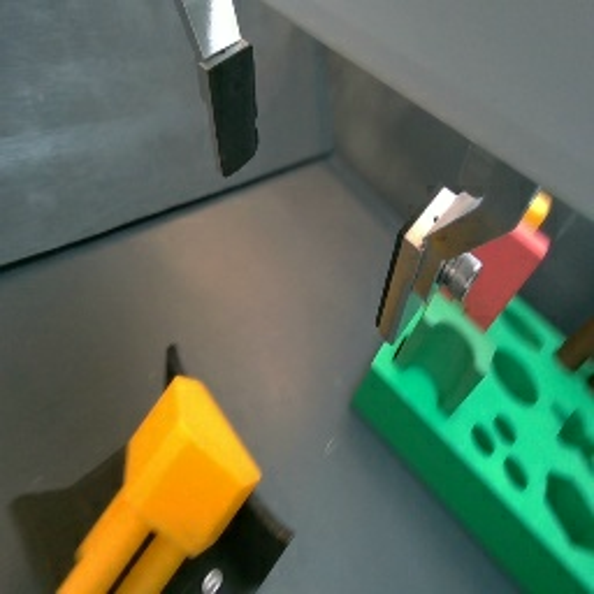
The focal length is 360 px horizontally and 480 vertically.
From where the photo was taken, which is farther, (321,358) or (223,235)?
(223,235)

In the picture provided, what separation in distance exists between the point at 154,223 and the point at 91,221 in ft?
0.213

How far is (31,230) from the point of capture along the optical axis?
1.072 ft

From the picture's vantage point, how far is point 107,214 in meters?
0.370

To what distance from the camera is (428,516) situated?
317 mm

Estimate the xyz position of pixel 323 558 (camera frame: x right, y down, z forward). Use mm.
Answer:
(25, 149, 274)

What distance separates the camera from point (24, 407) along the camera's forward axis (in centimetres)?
26.6

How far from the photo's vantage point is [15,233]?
1.046 ft

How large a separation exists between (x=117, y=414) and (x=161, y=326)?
0.247ft

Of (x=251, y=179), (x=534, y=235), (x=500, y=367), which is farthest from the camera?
(x=251, y=179)

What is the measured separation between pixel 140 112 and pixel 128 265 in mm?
132

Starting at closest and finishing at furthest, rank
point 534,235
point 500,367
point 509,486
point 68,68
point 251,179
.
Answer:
point 509,486 < point 534,235 < point 68,68 < point 500,367 < point 251,179

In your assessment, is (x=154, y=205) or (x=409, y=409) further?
(x=154, y=205)

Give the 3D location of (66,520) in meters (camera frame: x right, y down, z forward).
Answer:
(-0.140, 0.105, 0.224)

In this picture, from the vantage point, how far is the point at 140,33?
15.68 inches

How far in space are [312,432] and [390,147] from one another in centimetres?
37.5

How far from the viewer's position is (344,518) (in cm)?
29.4

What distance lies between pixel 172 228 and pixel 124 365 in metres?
0.146

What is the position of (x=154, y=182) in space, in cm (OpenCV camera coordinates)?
(-15.2, -9.6, 40.3)

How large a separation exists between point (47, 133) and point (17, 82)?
37mm

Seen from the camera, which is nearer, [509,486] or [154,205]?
[509,486]

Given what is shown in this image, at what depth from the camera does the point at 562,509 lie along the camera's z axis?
0.331 m

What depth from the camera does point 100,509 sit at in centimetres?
24.1
